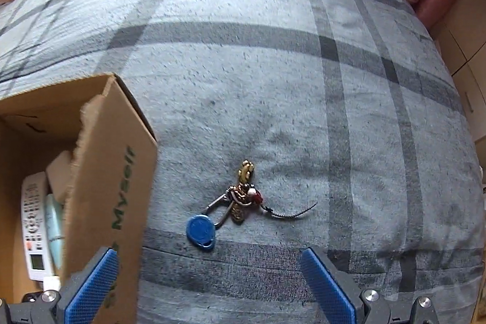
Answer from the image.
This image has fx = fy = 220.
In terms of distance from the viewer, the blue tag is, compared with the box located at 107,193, farther.
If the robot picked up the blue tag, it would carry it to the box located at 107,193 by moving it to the left in the frame.
